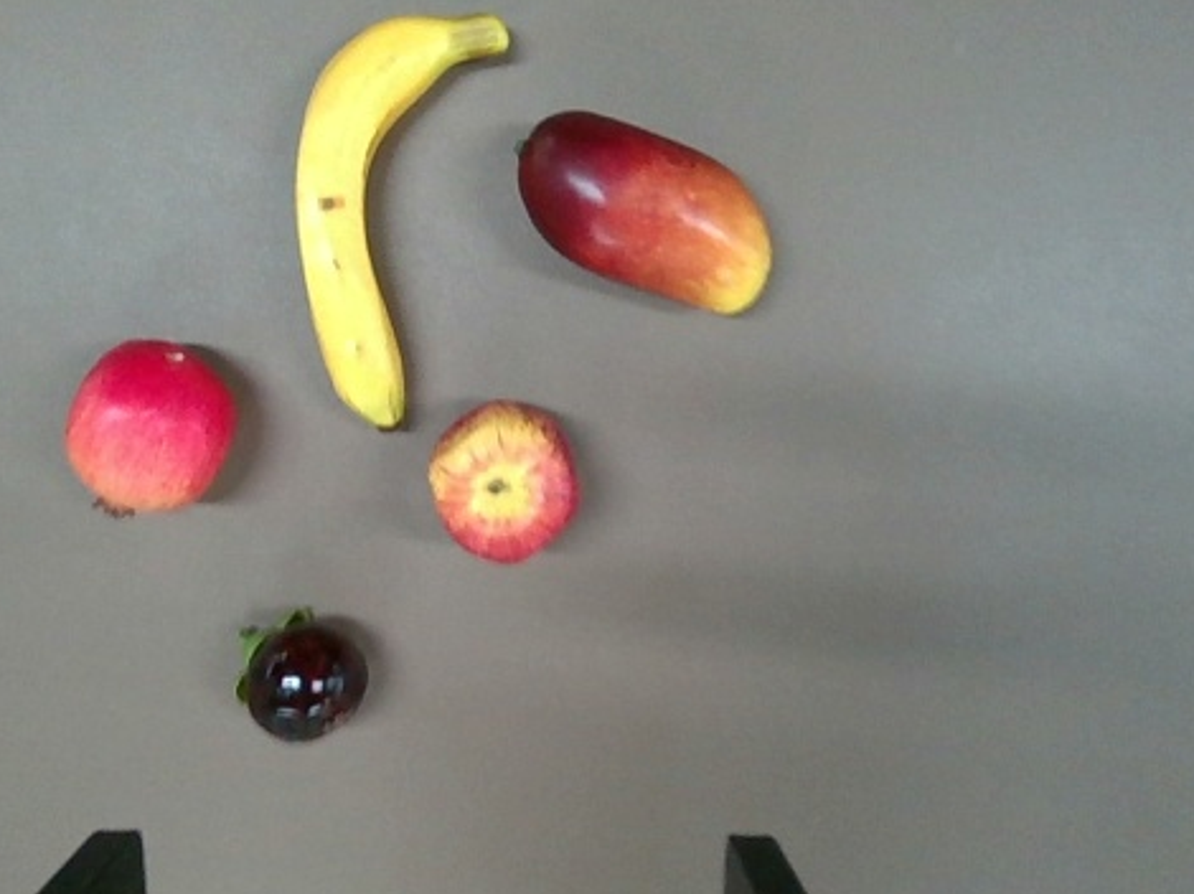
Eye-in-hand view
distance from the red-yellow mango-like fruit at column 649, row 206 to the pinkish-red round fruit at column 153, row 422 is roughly two hundred thirty-four millimetres
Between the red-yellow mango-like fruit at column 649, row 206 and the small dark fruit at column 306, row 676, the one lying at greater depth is the small dark fruit.
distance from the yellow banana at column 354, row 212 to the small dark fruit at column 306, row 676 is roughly two hundred eighteen millimetres
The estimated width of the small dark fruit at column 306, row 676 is fifty-eight millimetres.
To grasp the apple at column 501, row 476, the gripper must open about sixty-six millimetres.
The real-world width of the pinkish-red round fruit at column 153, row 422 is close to seventy-five millimetres.
